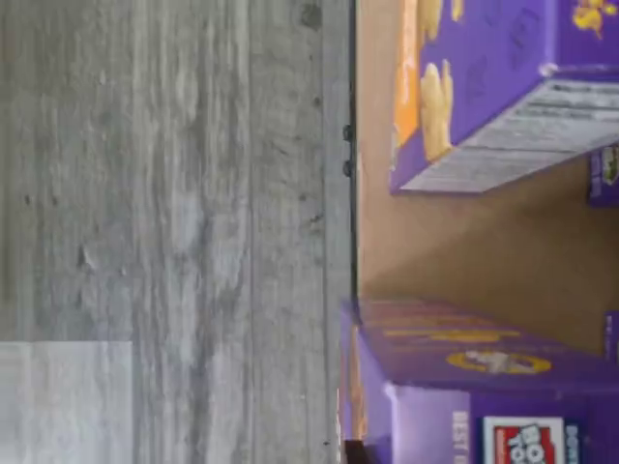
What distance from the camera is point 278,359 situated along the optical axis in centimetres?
37.4

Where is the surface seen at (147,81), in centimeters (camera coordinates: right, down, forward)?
(-10.9, -10.3, 37.5)

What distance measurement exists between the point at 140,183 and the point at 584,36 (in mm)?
309

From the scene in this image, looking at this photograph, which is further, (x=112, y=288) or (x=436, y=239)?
(x=112, y=288)

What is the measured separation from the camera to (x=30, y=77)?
0.373 meters

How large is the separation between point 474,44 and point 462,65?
0.41 inches

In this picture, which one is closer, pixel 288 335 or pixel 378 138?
pixel 378 138

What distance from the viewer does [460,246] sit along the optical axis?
0.312 m

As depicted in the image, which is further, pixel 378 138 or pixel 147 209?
pixel 147 209

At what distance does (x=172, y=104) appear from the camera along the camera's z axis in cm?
37.6

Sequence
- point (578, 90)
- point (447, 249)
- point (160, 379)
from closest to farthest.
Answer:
1. point (578, 90)
2. point (447, 249)
3. point (160, 379)

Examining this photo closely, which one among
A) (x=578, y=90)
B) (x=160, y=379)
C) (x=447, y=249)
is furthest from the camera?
(x=160, y=379)

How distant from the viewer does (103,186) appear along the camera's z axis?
373 mm

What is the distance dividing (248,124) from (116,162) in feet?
0.286

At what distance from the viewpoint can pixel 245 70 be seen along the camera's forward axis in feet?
1.240

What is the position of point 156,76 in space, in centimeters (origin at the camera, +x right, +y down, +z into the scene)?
(-10.4, -10.6, 37.6)

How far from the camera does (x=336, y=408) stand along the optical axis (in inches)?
14.77

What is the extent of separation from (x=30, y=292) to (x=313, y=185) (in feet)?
0.627

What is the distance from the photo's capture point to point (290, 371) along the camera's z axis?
0.374 m

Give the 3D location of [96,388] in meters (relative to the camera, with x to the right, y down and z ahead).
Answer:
(-0.140, 0.092, 0.370)

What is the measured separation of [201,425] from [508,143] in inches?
10.93

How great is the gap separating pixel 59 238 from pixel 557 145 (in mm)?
307

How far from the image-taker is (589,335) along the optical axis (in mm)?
310
